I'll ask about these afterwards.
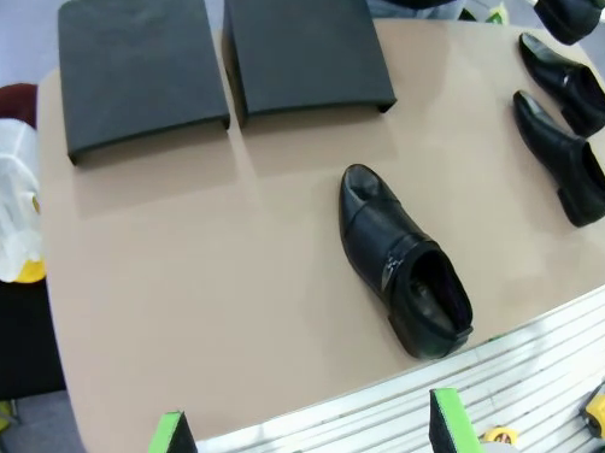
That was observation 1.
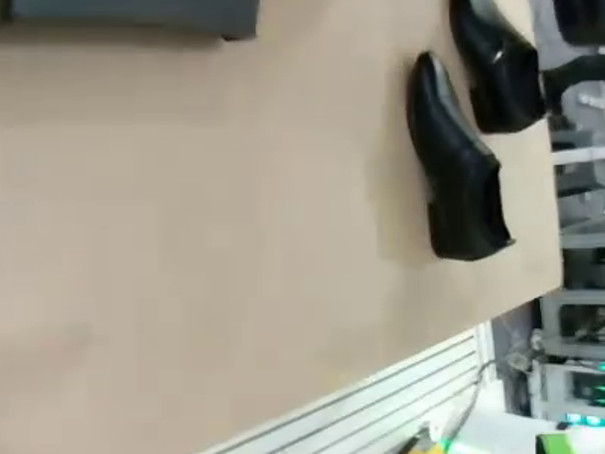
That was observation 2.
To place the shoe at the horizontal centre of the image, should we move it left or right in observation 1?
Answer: left
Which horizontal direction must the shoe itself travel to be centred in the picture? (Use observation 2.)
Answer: left
